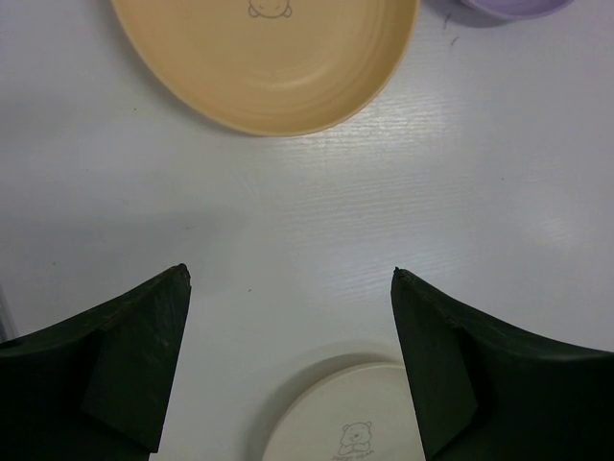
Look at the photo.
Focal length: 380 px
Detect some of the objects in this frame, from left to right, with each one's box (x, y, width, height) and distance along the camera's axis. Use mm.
- yellow plate: [112, 0, 307, 136], 260 mm
- cream plate: [264, 363, 161, 98], 357 mm

